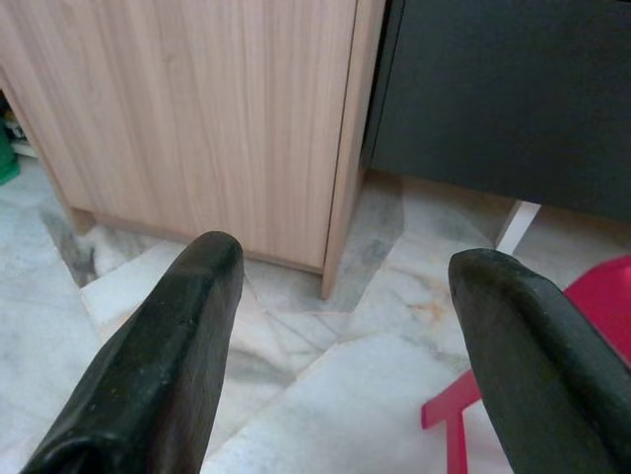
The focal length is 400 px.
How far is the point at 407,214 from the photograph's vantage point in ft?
3.323

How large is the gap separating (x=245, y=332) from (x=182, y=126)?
37.7cm

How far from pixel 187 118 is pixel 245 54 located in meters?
0.148

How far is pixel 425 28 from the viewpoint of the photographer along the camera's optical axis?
58.7 cm

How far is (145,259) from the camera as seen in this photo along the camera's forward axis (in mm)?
843

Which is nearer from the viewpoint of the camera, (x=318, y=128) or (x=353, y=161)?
(x=318, y=128)

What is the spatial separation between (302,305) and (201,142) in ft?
1.195

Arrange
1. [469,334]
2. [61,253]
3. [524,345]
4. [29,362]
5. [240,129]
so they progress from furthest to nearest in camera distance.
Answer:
[61,253]
[29,362]
[240,129]
[469,334]
[524,345]

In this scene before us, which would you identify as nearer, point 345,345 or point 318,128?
point 318,128

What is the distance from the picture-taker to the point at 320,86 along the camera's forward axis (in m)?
0.515

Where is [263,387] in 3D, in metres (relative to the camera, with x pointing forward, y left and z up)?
(0.671, 0.093, -0.257)

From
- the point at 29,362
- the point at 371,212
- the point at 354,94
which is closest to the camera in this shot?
the point at 354,94

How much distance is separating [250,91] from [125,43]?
7.28 inches

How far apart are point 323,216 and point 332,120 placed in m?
0.172

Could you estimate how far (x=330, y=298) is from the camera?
2.662 ft

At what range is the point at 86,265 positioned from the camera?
0.822 m

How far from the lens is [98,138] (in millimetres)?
675

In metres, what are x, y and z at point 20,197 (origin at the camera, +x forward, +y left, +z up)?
(0.948, 0.715, 0.089)

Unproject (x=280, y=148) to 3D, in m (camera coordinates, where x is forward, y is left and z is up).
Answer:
(0.594, 0.057, 0.129)

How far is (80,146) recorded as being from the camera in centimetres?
69.8

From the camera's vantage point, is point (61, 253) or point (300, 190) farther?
point (61, 253)

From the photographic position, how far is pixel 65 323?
2.386 ft

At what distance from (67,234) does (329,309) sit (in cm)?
60.3
